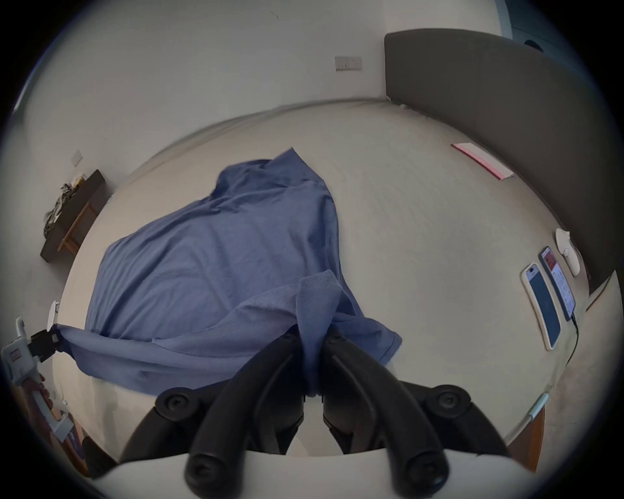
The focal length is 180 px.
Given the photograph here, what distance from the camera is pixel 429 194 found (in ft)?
0.962

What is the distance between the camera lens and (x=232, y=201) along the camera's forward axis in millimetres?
326

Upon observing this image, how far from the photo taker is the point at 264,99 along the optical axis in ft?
2.808

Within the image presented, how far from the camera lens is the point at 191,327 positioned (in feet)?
0.652

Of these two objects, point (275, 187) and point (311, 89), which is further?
point (311, 89)

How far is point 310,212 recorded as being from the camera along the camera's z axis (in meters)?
0.280

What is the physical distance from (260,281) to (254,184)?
20.5cm

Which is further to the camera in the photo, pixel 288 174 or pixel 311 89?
pixel 311 89

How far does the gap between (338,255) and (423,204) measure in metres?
0.189

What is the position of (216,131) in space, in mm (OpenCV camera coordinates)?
(-515, -647, 786)

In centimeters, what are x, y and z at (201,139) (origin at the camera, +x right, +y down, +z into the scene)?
(-58.7, -59.0, 75.6)

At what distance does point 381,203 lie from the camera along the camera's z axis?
0.946ft

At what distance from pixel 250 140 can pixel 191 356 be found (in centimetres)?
66.6

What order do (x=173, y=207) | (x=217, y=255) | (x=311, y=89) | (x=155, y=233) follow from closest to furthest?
(x=217, y=255) < (x=155, y=233) < (x=173, y=207) < (x=311, y=89)

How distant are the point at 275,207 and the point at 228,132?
725 mm

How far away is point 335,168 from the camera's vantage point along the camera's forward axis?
1.207ft

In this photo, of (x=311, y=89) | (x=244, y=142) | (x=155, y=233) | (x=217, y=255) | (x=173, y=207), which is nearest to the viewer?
(x=217, y=255)

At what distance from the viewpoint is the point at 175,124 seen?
0.792 meters

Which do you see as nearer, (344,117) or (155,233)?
(155,233)

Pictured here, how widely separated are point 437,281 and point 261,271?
230mm

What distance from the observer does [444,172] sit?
33.6cm

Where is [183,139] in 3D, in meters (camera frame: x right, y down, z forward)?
(-0.838, -0.724, 0.875)

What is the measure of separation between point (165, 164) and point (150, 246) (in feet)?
2.149
